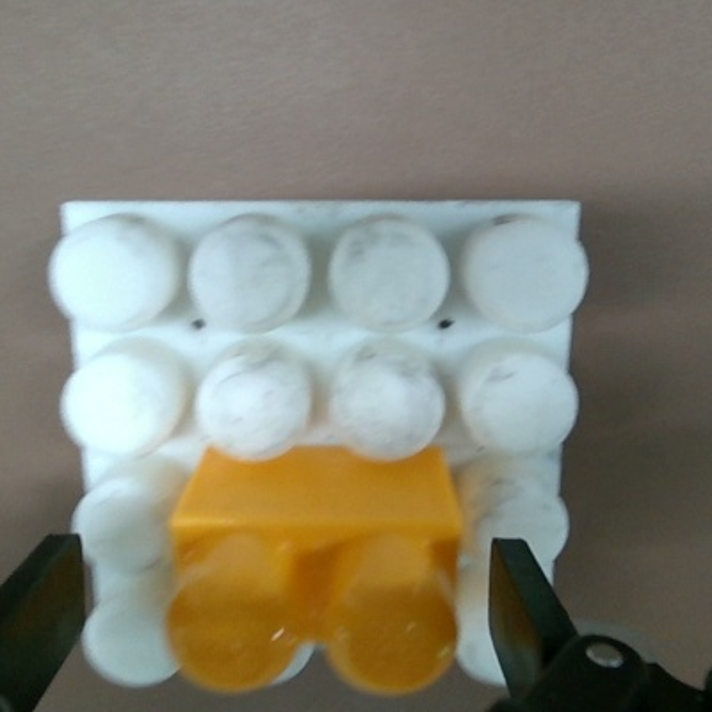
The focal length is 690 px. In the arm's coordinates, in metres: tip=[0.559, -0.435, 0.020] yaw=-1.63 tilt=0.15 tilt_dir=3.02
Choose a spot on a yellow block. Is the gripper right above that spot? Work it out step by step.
Yellow block: pixel (324, 547)
Spot straight below the gripper: (289, 553)
Offset right in the picture ≈ 0.009 m
Offset up in the picture ≈ 0.014 m
Picture right, in the arm's axes = (cos(yaw), sin(yaw)) = (cos(-1.63), sin(-1.63)) = (-0.059, -0.998)
Picture up, in the arm's axes = (-sin(yaw), cos(yaw)) = (0.998, -0.059)
Move = offset right × picture right + offset up × picture up = 0.009 × (-0.059, -0.998) + 0.014 × (0.998, -0.059) = (0.013, -0.010) m
New position = tip + move = (0.559, -0.435) + (0.013, -0.010) = (0.572, -0.445) m
Length of the move = √(0.013² + (-0.010)²) = 0.016 m
Lined up (within 0.02 m)? 0.016 < 0.02, so yes
